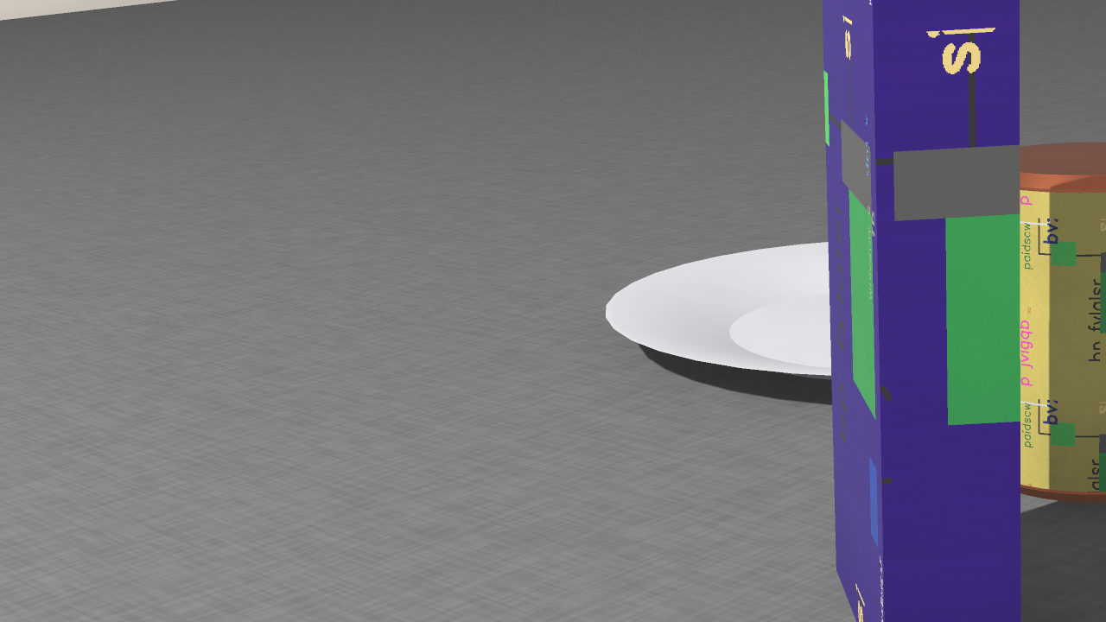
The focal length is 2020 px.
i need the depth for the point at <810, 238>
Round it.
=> around 44 inches
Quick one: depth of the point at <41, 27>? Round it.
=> around 110 inches
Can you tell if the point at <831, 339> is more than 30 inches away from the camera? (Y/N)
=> N
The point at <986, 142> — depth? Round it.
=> around 19 inches
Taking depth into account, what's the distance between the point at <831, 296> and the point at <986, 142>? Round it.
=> around 4 inches
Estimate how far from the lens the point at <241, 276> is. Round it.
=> around 43 inches
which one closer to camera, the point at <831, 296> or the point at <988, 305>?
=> the point at <988, 305>
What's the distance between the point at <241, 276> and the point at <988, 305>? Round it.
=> around 26 inches
